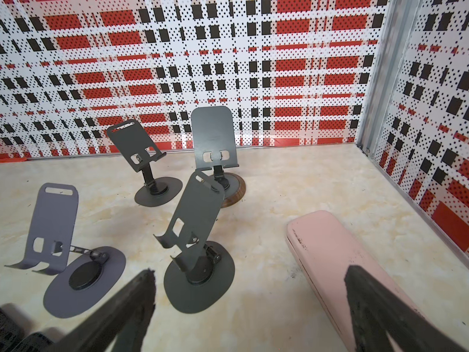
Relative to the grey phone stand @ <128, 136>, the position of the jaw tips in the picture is lower.
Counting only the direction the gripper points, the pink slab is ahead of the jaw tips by 104 mm.
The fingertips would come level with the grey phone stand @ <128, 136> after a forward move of 269 mm.
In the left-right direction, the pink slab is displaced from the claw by 90 mm right.
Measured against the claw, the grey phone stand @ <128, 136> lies left.
